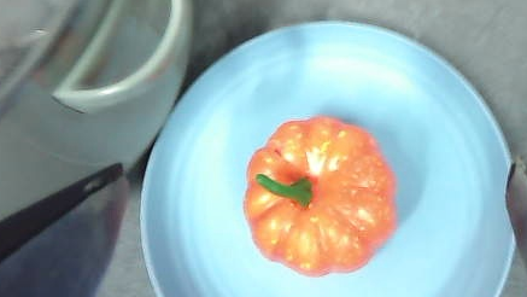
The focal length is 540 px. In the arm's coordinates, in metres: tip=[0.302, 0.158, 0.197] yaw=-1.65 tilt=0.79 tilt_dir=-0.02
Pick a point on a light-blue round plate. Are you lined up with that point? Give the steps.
Light-blue round plate: at (431, 99)
Where the gripper would land, going straight down: (332, 244)
Offset right in the picture ≈ 0.058 m
Offset up in the picture ≈ 0.087 m
Picture right, in the arm's axes = (cos(yaw), sin(yaw)) = (cos(-1.65), sin(-1.65)) = (-0.079, -0.997)
Picture up, in the arm's axes = (-sin(yaw), cos(yaw)) = (0.997, -0.079)
Move = offset right · picture right + offset up · picture up = 0.058 · (-0.079, -0.997) + 0.087 · (0.997, -0.079) = (0.082, -0.065) m
New position = tip + move = (0.302, 0.158) + (0.082, -0.065) = (0.384, 0.093) m
Distance to move = √(0.082² + (-0.065)²) = 0.105 m
Lined up (within 0.02 m)? 0.105 ≥ 0.02, so no
